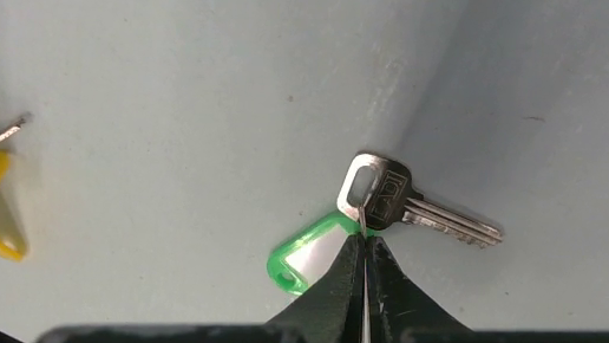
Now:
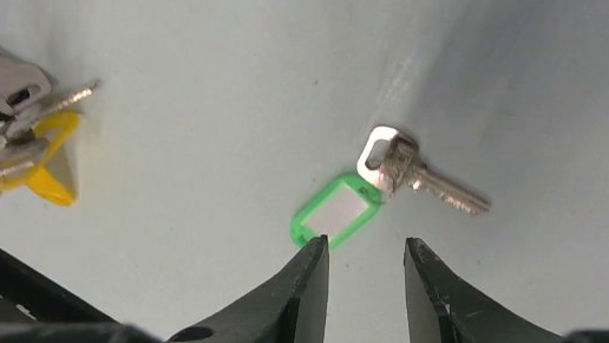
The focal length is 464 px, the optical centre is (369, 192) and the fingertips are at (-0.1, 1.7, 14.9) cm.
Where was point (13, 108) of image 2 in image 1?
out of view
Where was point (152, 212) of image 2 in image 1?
[116, 261]
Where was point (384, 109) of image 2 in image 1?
[377, 125]
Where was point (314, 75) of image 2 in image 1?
[287, 89]
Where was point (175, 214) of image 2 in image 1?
[141, 261]
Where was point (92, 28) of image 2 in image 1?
[8, 52]
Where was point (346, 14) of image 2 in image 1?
[319, 10]
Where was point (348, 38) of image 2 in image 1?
[324, 41]
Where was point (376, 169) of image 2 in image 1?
[359, 203]
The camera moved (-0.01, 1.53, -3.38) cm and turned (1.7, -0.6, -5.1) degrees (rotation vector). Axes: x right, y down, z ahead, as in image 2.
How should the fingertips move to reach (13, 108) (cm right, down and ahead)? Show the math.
Same point in image 1: out of view, so can't triangulate
Estimated depth ≈ 19.8 cm
Right of the camera ≈ -15.5 cm
Down from the camera ≈ -3.6 cm
Offset = (right, down, depth) - fingertips = (-15.5, -3.6, 19.8) - (-0.1, 1.7, 14.9) = (-15.4, -5.3, 4.9) cm
If I closed now, would that point be between the fingertips? no
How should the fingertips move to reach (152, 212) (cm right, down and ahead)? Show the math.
Same point in image 1: (116, 261)
Lens distortion: small
Without the rotation = (116, 261) rotated by (-1.7, 0.6, 5.1) degrees = (116, 252)
Parallax in y = 252 - 212 = 40 px
Pixels from centre = 252 - 192 = 60 px
Depth = (focal length * move down - pixels from centre * move ahead) / parallax = (464 * 1.53 - 60 * (-3.38)) / 40 = (709.92 - (-202.8)) / 40 = 912.72 / 40 = 22.8 cm
Right of the camera = (x - centre x) * depth / focal length = (152 - 369) * 22.8 / 464 = -10.7 cm
Down from the camera = (y - centre y) * depth / focal length = (212 - 192) * 22.8 / 464 = 1.0 cm
Offset = (right, down, depth) - fingertips = (-10.7, 1.0, 22.8) - (-0.1, 1.7, 14.9) = (-10.6, -0.7, 7.9) cm
If I closed now, would that point be between the fingertips? no
